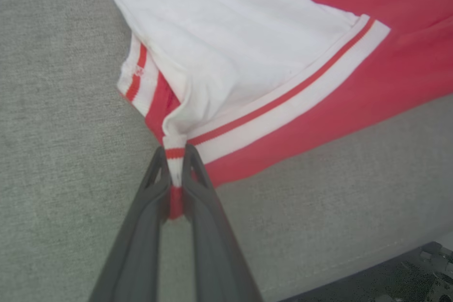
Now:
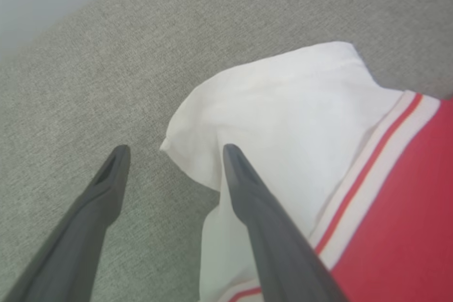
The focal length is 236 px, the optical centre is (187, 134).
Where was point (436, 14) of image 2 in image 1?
out of view
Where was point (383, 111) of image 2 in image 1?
out of view
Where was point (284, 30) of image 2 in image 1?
out of view
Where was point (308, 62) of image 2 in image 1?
out of view
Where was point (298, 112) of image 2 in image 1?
out of view
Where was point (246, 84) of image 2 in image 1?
out of view
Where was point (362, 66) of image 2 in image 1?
out of view
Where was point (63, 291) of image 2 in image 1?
on the gripper
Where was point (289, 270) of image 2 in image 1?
on the gripper
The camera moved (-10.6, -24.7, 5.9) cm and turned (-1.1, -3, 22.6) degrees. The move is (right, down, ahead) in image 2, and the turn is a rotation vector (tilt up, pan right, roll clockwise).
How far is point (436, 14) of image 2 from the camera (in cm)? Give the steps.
Match in image 1: out of view, so can't triangulate
Depth: about 15.2 cm
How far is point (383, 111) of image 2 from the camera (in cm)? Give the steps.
Match in image 1: out of view, so can't triangulate
Depth: about 12.7 cm
